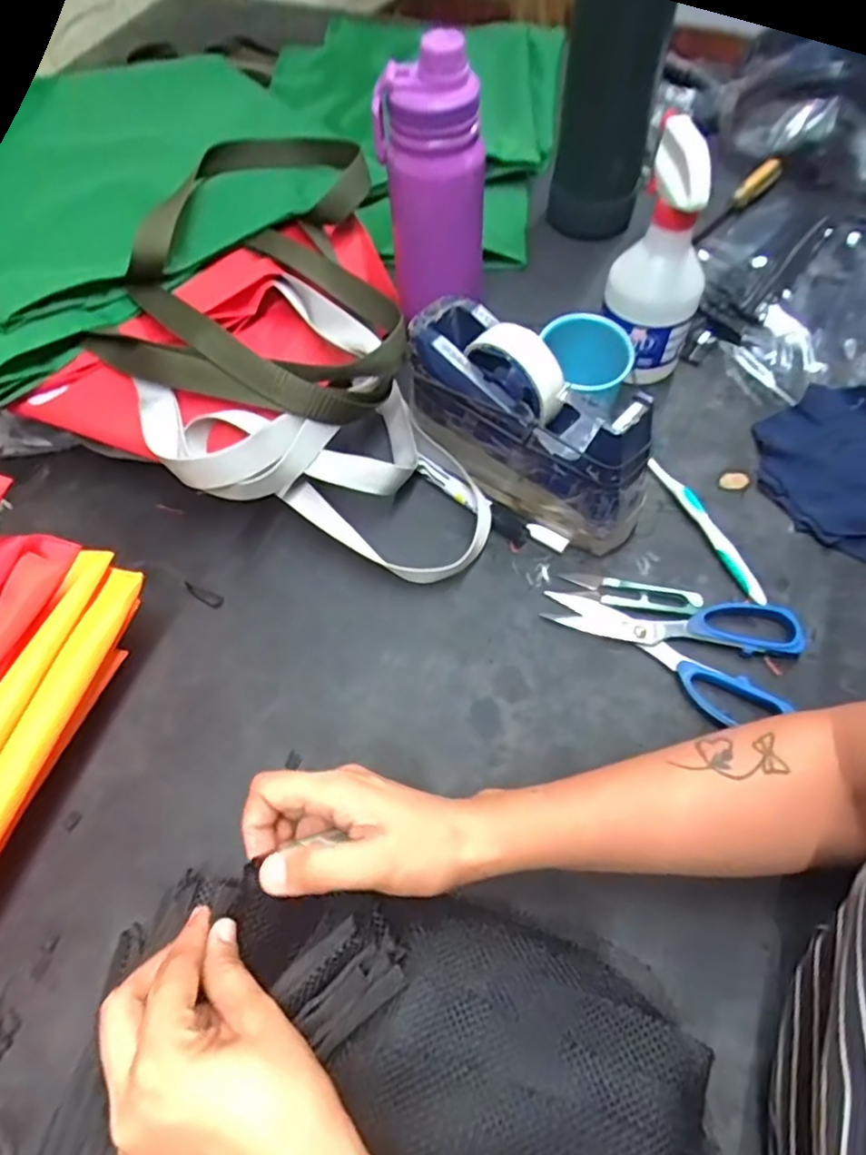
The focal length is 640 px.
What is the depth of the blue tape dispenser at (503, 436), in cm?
48.5
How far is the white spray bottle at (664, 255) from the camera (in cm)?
51.7
